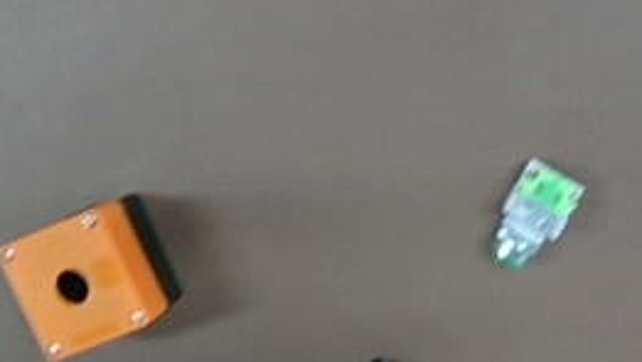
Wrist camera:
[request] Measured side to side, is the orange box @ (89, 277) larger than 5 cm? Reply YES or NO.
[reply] YES
